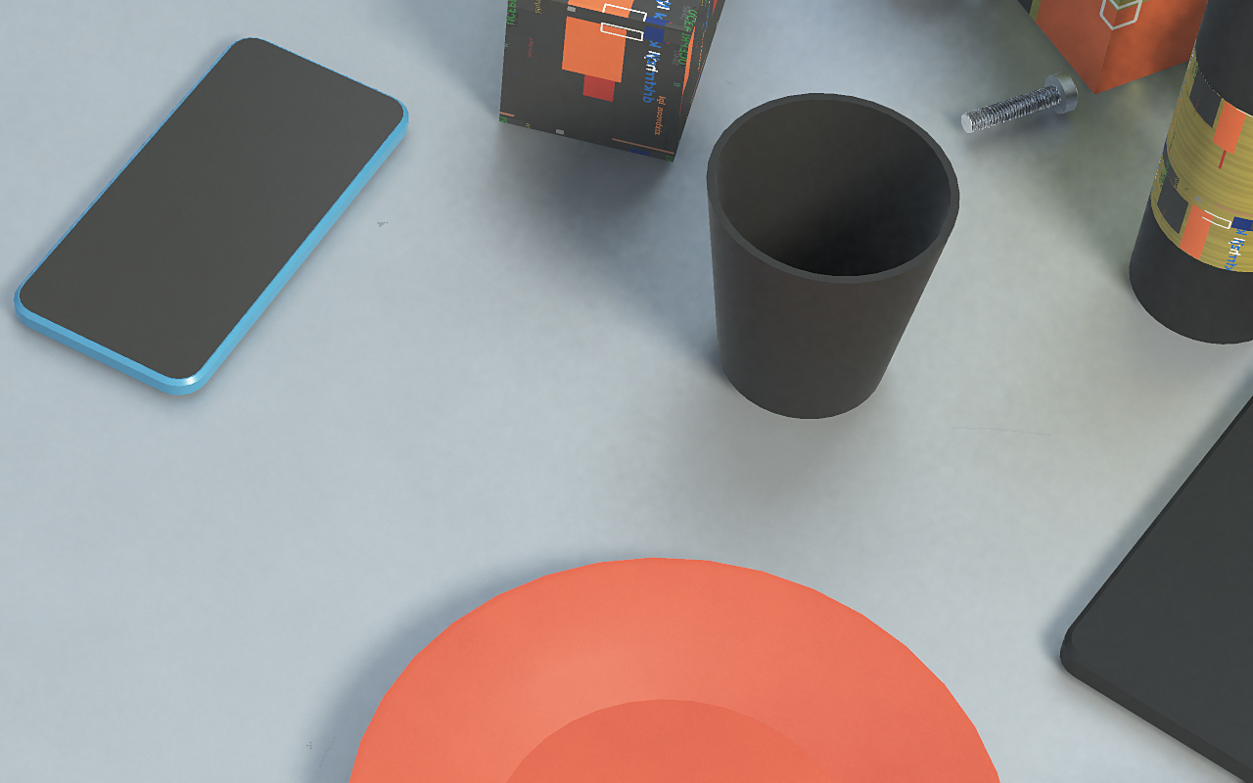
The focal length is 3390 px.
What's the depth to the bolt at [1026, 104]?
In camera coordinates, the bolt at [1026, 104] has a depth of 1268 mm.
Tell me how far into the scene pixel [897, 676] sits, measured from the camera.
Pixel [897, 676] sits 1092 mm from the camera.
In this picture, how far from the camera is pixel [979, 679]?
Pixel [979, 679] sits 1116 mm from the camera.
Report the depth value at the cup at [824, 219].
The cup at [824, 219] has a depth from the camera of 1188 mm.
